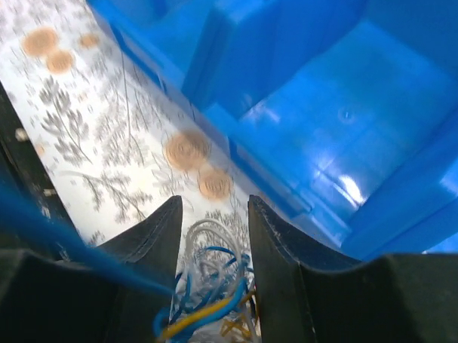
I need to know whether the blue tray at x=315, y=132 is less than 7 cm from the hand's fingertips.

No

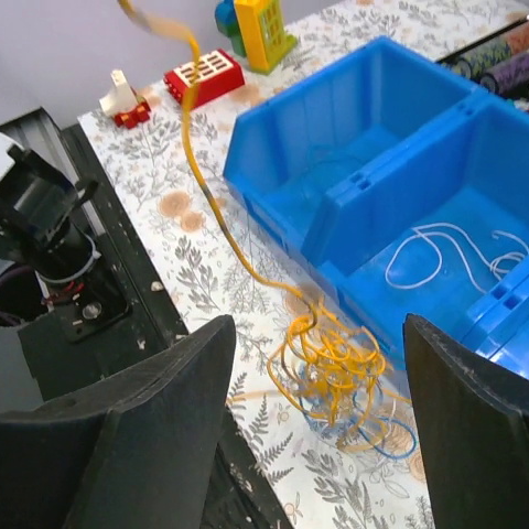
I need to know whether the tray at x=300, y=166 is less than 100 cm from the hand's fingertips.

Yes

